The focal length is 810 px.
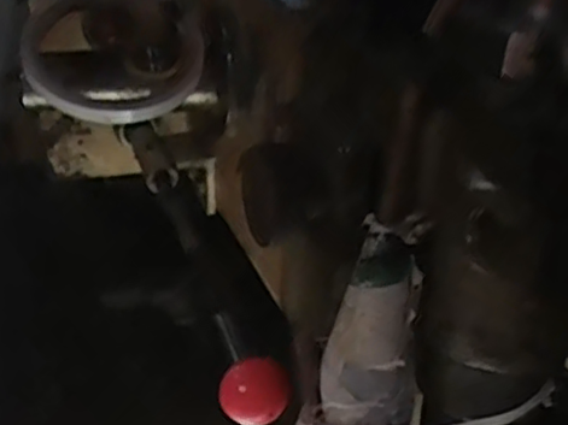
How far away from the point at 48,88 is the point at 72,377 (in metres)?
0.34

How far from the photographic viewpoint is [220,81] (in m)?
0.43

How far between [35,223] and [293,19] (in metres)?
0.82

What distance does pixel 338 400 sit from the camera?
31.1cm

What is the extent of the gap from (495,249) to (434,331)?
0.172 feet

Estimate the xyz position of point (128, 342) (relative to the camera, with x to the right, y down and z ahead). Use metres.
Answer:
(-0.129, 0.108, 0.664)

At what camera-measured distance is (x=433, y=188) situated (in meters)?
0.28

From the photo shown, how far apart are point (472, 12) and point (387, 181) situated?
6.5 centimetres

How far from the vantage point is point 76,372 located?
667 millimetres

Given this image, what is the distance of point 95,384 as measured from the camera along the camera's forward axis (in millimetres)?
629

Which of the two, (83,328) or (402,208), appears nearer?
(402,208)

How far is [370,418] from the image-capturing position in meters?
0.31

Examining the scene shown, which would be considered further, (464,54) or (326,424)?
(326,424)

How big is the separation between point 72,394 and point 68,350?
0.09m

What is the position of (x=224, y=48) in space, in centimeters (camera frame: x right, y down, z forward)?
(-3.1, -8.7, 42.9)

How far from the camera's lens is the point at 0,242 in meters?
1.08

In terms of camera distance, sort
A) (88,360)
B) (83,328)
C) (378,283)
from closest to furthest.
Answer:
1. (378,283)
2. (88,360)
3. (83,328)

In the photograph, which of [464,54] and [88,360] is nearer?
[464,54]

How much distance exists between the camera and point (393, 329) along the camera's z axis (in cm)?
29.6

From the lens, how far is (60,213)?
1.11 m

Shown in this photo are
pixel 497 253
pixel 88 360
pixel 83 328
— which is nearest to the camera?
pixel 497 253

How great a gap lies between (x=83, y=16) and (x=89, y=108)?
136 millimetres

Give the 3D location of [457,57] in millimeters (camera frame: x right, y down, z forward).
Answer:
(57, -51, 272)
